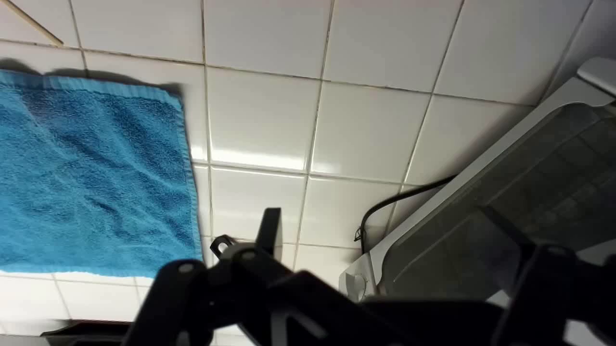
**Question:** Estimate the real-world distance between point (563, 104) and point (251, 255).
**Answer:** About 35.3 cm, straight-line.

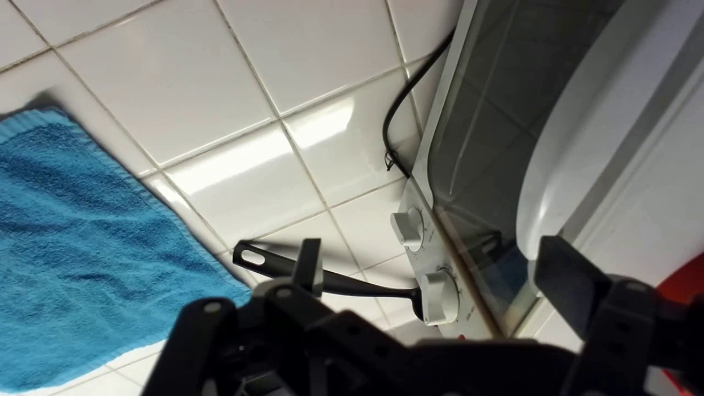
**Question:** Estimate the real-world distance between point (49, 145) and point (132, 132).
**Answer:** About 5.7 cm, straight-line.

